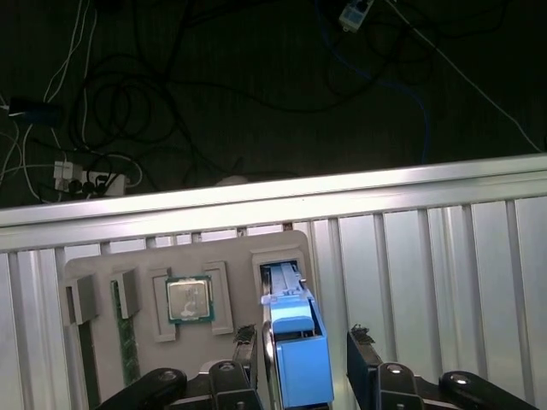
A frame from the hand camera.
> If the two objects were slid sideways until they lined up along the camera's line of sight, which would block the other from view, the disk or the processor chip at pixel (189, 299)?
the disk
> Would moving the disk a bit to the left, as the camera sees it, bring it sideways closer to the processor chip at pixel (189, 299)?
yes
> If the disk is tapped gently on its left side as the camera sees it, so it shifts a bit, are the processor chip at pixel (189, 299) and the disk closer together or further apart afterwards?
further apart
